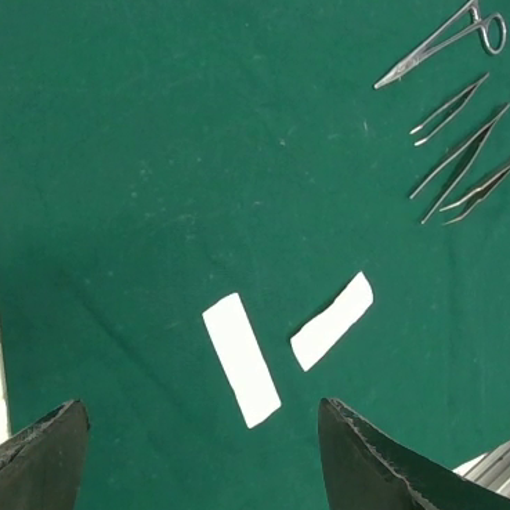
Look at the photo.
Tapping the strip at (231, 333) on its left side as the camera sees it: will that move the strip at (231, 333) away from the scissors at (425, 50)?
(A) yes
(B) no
(B)

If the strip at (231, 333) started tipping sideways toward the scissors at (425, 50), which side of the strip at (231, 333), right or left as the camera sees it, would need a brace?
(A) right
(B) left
(A)

